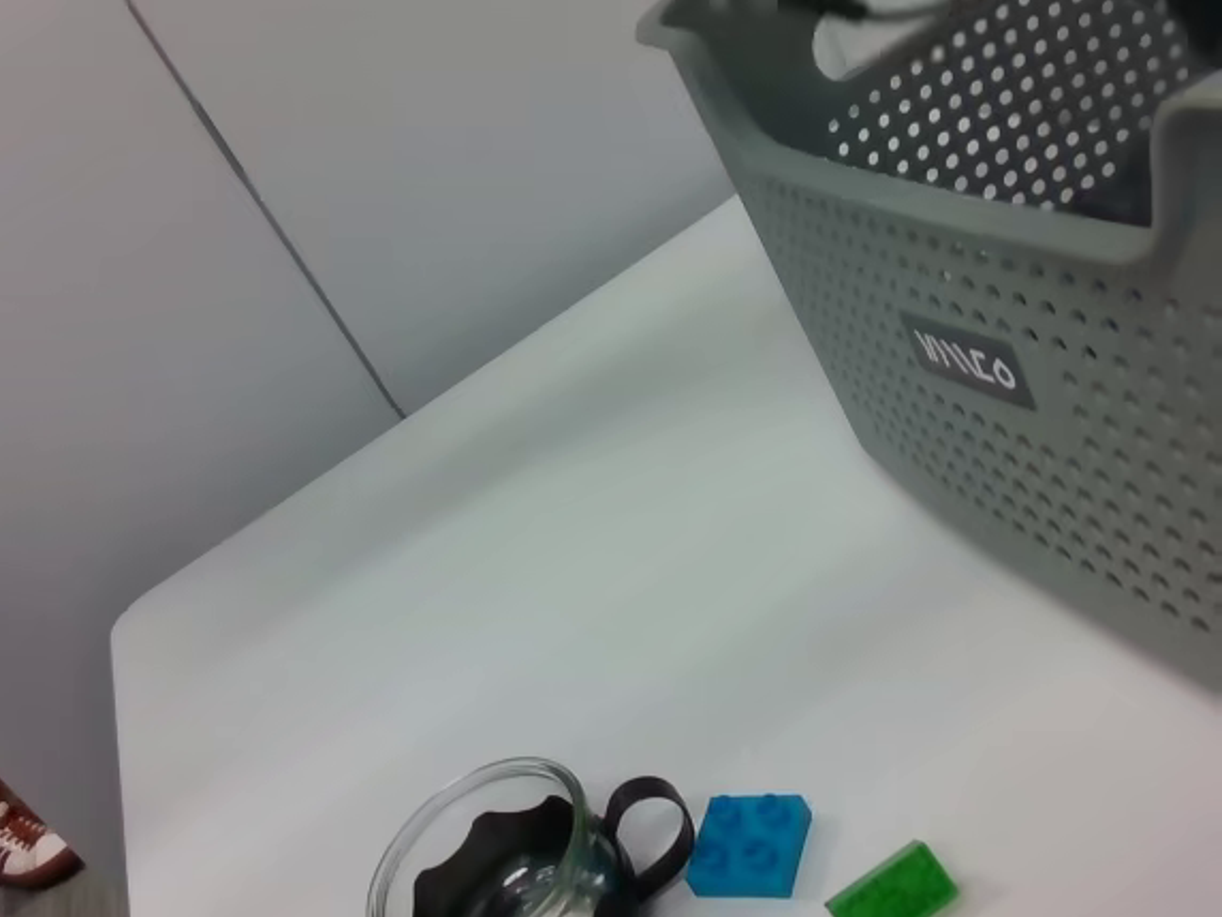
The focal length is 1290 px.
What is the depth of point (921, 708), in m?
0.410
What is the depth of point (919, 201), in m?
0.321
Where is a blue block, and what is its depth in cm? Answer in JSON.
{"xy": [750, 845], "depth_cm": 38.6}
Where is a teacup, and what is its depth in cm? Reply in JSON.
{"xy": [507, 894], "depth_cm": 41.3}
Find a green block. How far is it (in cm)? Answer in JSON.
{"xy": [896, 894], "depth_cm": 34.9}
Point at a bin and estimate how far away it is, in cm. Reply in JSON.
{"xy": [964, 372], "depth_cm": 36.5}
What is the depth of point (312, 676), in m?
0.624
